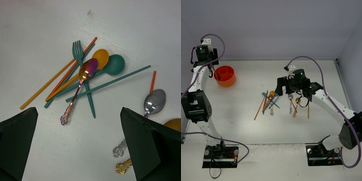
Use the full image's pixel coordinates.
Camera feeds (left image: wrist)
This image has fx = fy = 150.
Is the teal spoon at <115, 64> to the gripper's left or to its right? Pretty sure it's right.
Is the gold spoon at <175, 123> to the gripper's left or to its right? Pretty sure it's right.
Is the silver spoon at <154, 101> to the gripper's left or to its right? Pretty sure it's right.
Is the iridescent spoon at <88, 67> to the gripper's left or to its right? Pretty sure it's right.
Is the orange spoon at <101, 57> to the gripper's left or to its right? Pretty sure it's right.
